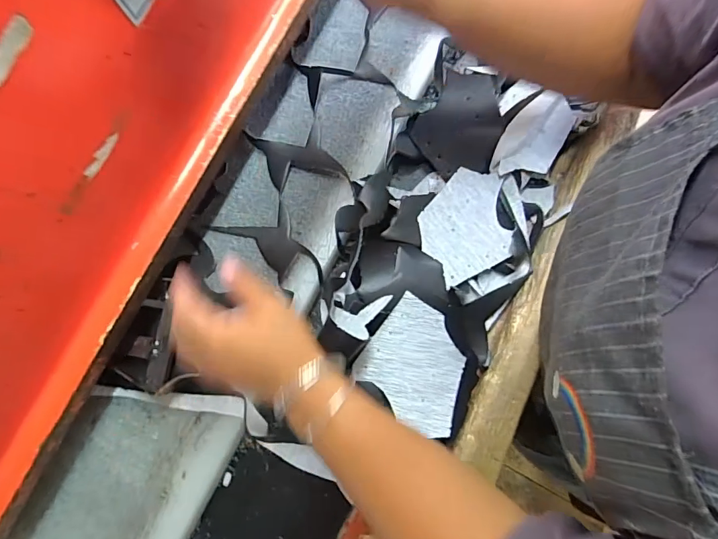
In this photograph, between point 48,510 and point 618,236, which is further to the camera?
point 48,510

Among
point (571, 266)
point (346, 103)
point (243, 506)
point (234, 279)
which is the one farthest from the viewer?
point (346, 103)

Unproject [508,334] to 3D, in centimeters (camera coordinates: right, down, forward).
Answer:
(14.6, 6.4, 42.4)

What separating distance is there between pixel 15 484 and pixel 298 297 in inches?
11.65

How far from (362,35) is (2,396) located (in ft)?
1.688

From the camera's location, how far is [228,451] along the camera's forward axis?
444 mm

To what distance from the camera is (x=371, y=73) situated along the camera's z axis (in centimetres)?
51.3

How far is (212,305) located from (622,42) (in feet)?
1.305

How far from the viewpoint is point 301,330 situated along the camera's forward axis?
1.103 feet

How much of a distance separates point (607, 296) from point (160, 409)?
0.425 meters

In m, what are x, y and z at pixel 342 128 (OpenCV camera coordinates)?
(-0.020, -0.165, 0.504)

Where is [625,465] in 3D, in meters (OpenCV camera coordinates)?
(0.134, 0.098, 0.216)

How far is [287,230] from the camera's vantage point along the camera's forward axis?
0.482 meters

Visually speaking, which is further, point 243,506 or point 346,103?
point 346,103

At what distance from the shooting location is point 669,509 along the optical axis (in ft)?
0.630

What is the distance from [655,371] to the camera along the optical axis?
196 millimetres

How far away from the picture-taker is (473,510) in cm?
29.7

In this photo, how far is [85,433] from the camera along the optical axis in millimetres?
447

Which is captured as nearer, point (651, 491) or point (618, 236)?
point (651, 491)

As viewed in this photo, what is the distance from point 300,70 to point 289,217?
180 millimetres

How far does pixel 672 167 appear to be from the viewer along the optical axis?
237 mm

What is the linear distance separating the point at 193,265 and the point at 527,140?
1.307ft

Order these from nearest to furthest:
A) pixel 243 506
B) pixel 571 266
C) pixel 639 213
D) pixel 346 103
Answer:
pixel 639 213, pixel 571 266, pixel 243 506, pixel 346 103
